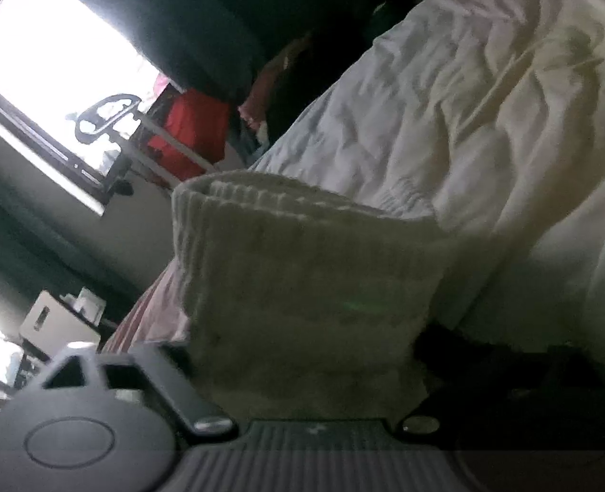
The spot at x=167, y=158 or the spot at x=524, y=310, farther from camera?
the spot at x=167, y=158
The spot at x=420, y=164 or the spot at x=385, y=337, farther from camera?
the spot at x=420, y=164
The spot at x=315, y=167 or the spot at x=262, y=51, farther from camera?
the spot at x=262, y=51
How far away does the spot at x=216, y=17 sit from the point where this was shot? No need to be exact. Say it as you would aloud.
one hundred twenty-one centimetres
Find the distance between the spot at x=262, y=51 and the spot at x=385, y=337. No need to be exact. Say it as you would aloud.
one hundred forty-seven centimetres
